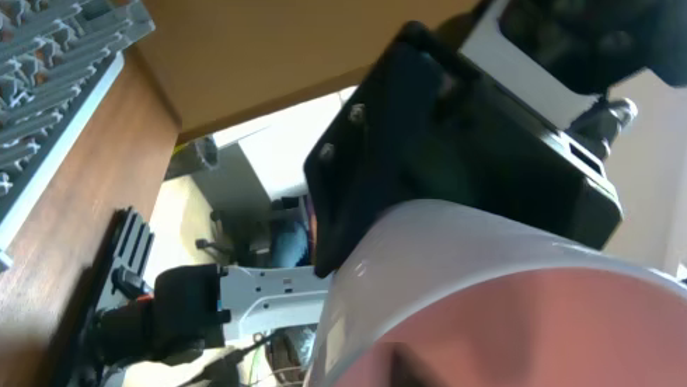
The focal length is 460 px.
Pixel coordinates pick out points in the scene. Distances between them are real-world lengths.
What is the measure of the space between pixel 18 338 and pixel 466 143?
1.442 feet

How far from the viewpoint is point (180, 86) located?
0.864 meters

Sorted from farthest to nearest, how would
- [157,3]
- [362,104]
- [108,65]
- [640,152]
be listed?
[640,152], [157,3], [108,65], [362,104]

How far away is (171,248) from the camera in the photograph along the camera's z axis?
2.286 m

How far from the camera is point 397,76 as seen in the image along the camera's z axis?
0.159m

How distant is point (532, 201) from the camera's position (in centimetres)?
17.1

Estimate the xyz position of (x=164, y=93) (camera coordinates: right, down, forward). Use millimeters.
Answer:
(-350, -195, 872)

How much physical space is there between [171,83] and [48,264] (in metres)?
0.492

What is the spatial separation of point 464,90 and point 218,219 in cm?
294.6

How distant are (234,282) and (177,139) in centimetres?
53.7

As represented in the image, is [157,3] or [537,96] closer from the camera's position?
[537,96]

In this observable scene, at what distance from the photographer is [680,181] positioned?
2765mm

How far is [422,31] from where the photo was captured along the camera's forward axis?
0.173m

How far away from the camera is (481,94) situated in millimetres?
165

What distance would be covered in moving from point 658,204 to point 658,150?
332 millimetres

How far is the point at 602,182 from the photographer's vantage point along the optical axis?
0.174 m

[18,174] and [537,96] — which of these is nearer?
[537,96]

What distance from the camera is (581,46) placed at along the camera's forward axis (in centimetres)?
15.9

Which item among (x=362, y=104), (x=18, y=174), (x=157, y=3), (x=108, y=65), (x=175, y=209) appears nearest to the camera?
(x=362, y=104)

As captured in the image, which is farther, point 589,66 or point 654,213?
point 654,213

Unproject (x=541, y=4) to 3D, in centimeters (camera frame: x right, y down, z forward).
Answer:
(6.7, -6.4, 15.9)

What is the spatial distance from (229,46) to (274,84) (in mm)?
108

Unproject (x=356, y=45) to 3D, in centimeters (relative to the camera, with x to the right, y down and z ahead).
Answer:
(2.3, -27.5, 85.7)
